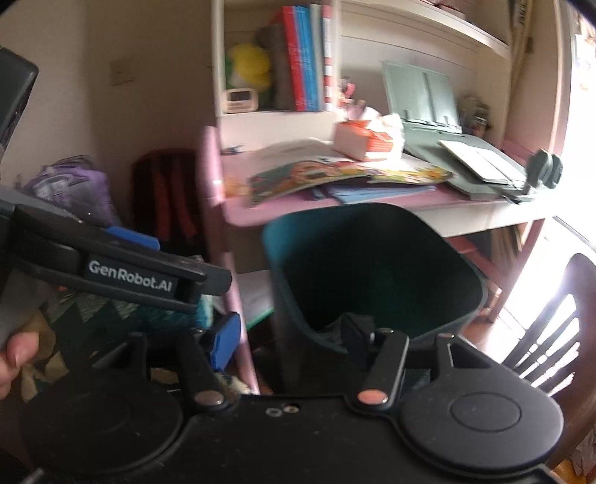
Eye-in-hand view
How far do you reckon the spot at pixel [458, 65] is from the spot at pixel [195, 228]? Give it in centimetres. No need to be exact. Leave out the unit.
122
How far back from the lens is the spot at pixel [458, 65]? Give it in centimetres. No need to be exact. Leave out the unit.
80
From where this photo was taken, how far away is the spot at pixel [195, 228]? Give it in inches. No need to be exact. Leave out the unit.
33
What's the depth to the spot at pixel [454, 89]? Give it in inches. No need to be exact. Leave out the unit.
34
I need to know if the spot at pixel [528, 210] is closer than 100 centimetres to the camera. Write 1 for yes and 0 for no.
1
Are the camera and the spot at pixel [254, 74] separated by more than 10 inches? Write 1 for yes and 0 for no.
1
